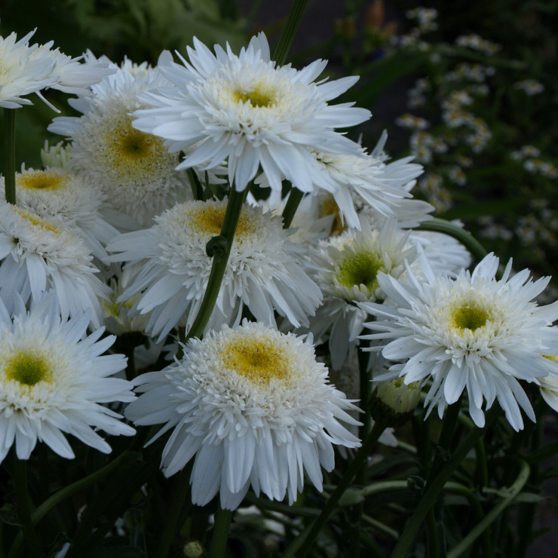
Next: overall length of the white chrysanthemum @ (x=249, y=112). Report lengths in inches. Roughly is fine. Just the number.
4

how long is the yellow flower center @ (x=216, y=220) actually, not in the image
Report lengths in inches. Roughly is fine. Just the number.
1

